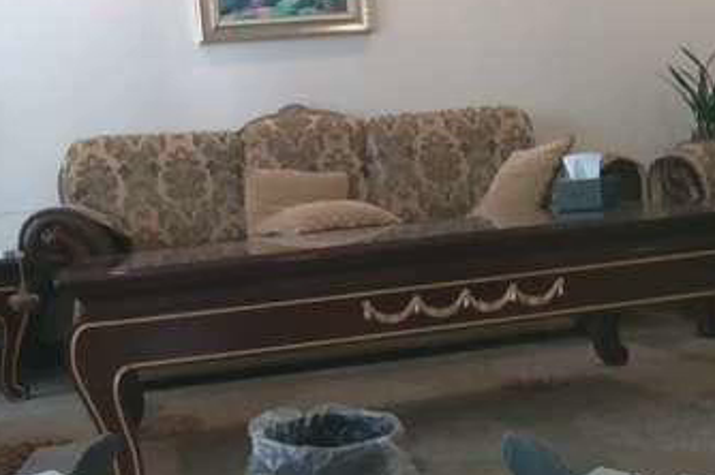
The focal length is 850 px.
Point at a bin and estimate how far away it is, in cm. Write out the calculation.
Location: (326, 463)
Opposite edges: (249, 463), (412, 463)
Apparent span = 412 - 249 = 163 px
True span: about 23.4 cm
Depth = focal length * true span / apparent span = 850 * 23.4 / 163 = 122.0 cm
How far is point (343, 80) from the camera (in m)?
3.931
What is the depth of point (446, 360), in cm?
297.8
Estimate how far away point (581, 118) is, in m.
4.093
